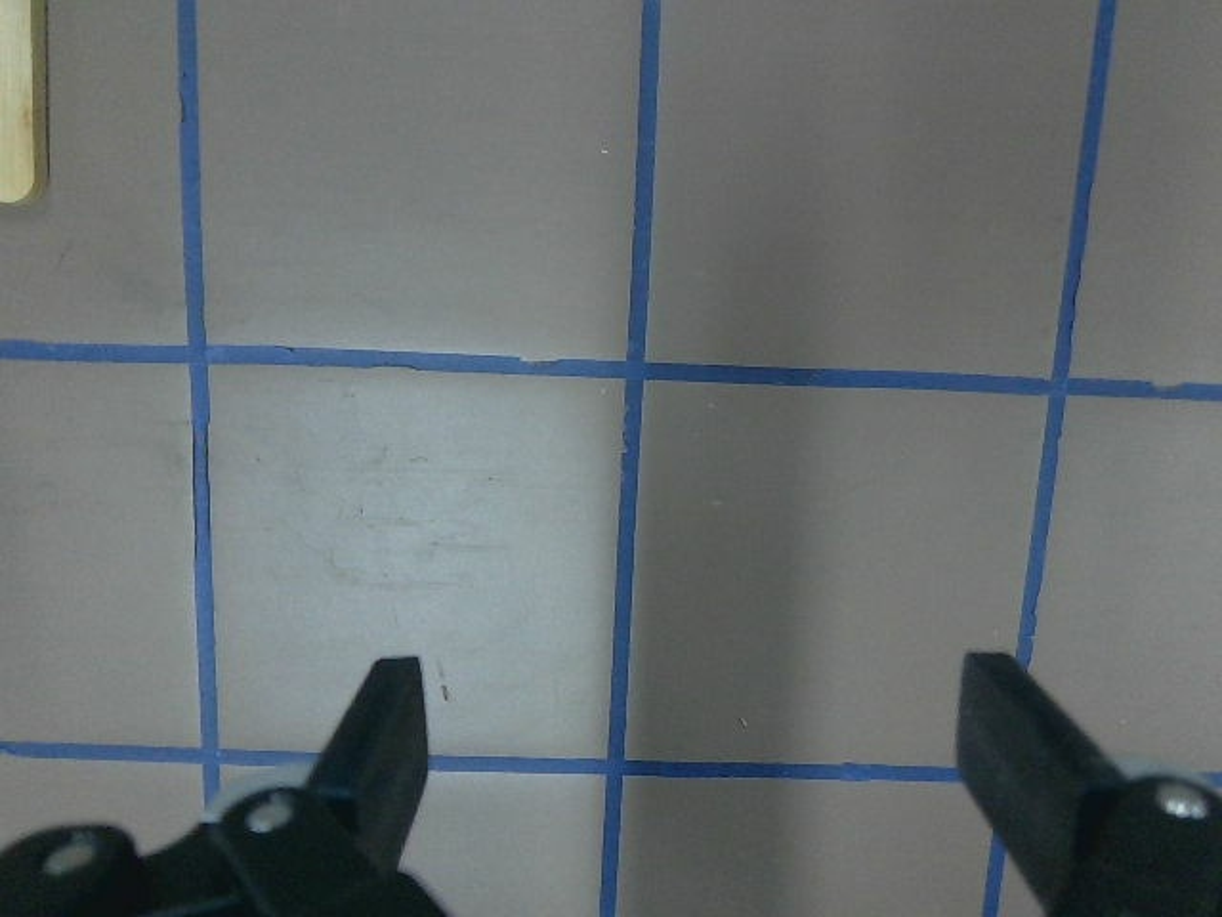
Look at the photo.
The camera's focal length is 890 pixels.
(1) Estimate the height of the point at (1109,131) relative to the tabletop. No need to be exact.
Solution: 0 centimetres
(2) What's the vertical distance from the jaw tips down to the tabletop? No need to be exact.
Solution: 34 centimetres
